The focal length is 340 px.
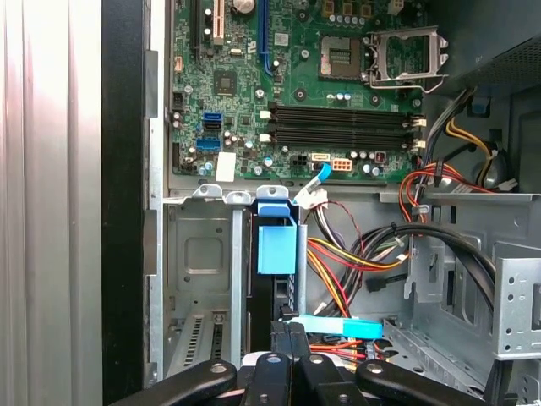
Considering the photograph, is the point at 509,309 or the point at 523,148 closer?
the point at 509,309

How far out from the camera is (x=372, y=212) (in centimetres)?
35.0

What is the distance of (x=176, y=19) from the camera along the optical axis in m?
0.307

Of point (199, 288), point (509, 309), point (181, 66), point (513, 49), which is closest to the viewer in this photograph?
point (509, 309)

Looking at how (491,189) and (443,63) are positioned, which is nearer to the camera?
(443,63)

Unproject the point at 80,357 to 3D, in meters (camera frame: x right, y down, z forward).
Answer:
(-0.188, 0.149, 0.328)

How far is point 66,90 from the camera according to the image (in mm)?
315

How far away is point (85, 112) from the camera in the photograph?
31.8cm

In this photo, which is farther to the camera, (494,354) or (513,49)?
(513,49)

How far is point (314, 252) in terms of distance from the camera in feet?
1.025

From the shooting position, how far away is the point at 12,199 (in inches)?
12.33

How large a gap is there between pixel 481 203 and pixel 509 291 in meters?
0.085

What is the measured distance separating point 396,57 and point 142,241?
0.997ft

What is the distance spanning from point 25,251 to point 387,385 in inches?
13.68

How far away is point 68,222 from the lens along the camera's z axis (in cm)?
32.1

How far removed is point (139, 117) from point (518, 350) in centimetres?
24.9

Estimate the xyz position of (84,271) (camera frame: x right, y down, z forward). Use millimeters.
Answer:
(-182, 63, 325)

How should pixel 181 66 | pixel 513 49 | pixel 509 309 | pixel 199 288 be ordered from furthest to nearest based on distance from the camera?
pixel 199 288 → pixel 181 66 → pixel 513 49 → pixel 509 309

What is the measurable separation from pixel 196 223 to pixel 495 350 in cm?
25.7

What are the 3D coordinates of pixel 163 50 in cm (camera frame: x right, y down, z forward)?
(-5.3, -7.8, 16.5)

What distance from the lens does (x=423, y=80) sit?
12.59 inches

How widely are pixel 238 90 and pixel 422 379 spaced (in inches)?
11.07

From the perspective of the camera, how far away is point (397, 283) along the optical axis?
0.359m
